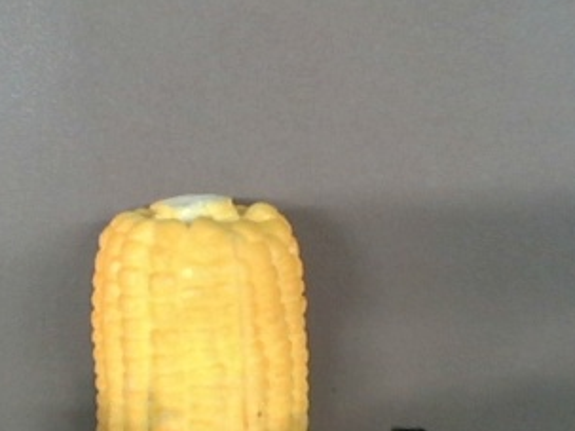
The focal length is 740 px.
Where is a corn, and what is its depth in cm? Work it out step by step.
Pixel: (200, 344)
Edges: (97, 412), (306, 412)
Size in pixels = 306 - 97 = 209 px
True size ≈ 4.9 cm
Distance = focal length × true size / size in pixels = 740 × 4.9 / 209 = 17.3 cm
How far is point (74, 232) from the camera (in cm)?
20.4
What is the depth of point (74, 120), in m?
0.203
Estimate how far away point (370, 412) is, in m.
0.203
